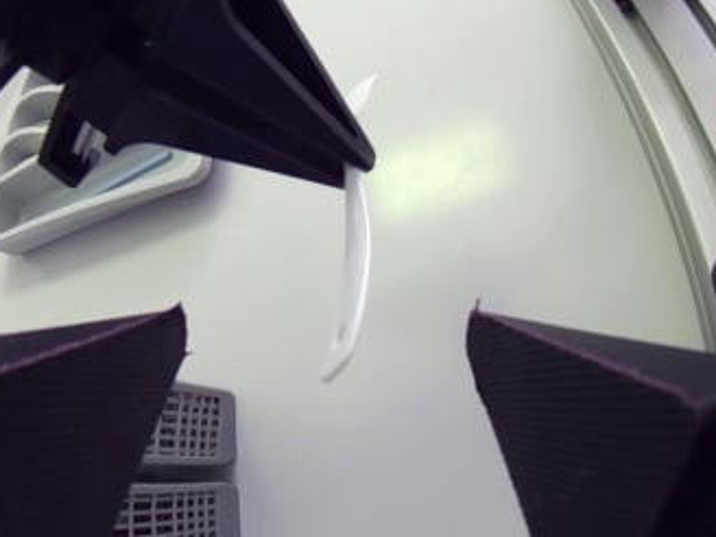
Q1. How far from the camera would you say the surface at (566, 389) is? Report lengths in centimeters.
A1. 6.8

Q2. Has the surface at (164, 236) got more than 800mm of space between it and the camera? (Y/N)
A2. N.

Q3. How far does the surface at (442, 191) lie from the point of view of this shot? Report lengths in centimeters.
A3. 28.6

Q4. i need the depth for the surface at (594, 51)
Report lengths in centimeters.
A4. 26.4

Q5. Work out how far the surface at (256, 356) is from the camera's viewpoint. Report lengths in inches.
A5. 12.2

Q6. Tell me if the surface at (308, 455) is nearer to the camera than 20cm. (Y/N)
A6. N.

